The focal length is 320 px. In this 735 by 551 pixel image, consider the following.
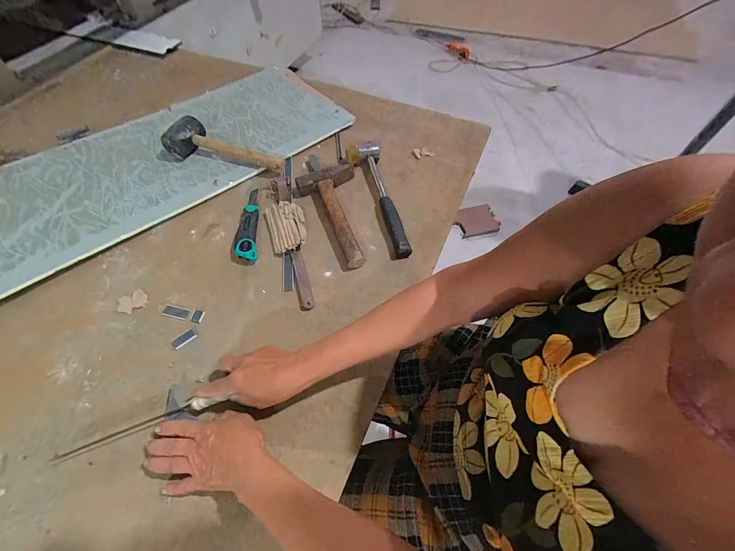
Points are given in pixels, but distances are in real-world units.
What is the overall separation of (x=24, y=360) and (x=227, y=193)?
0.41 m

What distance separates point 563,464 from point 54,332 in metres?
0.69

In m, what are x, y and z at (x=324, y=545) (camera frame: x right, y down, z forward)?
(-0.037, 0.233, 0.279)

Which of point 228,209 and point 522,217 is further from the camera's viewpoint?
point 522,217

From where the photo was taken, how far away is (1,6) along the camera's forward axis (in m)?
0.98

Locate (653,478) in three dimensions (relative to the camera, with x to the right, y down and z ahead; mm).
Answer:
(159, 113, 180)

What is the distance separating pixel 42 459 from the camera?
41.7cm

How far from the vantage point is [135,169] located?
67.1cm

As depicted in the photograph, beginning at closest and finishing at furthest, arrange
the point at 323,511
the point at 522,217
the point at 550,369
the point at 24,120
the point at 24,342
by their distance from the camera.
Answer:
the point at 550,369
the point at 323,511
the point at 24,342
the point at 24,120
the point at 522,217

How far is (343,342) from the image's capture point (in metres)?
0.42

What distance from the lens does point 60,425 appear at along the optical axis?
440 millimetres

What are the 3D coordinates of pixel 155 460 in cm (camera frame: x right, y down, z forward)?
(-26.3, 22.8, 39.9)

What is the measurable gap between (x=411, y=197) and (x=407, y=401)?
391 mm

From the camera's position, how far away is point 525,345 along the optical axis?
0.27 metres

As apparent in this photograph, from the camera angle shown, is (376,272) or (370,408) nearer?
(370,408)

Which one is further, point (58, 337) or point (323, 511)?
point (58, 337)

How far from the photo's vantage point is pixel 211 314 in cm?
52.8

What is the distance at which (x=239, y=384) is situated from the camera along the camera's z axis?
0.40m

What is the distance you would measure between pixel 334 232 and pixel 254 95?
48.6 cm

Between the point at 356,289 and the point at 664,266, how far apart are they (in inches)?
16.24

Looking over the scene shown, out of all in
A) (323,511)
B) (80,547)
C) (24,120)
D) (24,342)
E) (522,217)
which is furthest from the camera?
(522,217)

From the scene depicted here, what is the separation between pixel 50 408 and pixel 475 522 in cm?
57.0

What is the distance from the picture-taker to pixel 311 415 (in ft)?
1.47
